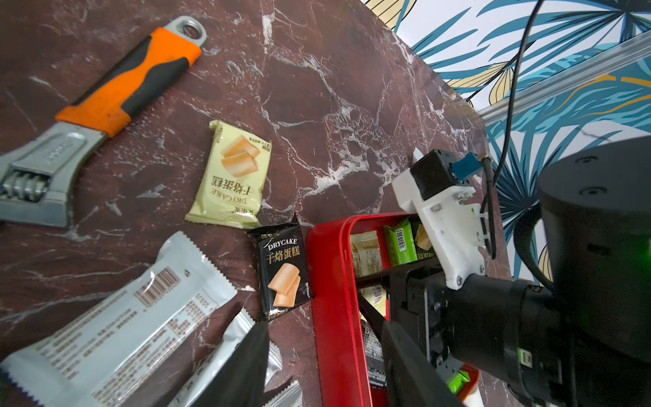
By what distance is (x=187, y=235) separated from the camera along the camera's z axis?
0.17 meters

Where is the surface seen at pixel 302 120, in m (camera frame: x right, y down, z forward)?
(-0.024, -0.084, 0.249)

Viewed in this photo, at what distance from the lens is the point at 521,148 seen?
0.62m

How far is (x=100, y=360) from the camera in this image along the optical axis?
11.7cm

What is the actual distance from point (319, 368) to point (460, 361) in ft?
0.38

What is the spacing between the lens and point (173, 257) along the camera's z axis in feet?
0.47

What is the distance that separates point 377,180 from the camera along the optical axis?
0.31 meters

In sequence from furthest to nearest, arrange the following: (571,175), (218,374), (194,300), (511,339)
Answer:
(194,300)
(511,339)
(571,175)
(218,374)

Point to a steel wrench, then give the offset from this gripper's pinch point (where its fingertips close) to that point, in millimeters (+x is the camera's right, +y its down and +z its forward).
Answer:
(116, 88), offset (-132, -118, 48)

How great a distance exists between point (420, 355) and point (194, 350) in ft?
0.50

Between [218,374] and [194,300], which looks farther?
[194,300]

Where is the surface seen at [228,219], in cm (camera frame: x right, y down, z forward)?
(-7.2, 1.2, 17.2)

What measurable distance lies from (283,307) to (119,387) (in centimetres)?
9.8

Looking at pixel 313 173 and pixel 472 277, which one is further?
pixel 313 173

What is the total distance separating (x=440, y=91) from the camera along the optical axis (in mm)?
497

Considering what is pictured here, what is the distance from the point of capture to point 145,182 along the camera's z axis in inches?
6.13

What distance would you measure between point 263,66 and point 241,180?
4.87 inches

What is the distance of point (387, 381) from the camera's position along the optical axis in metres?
0.09
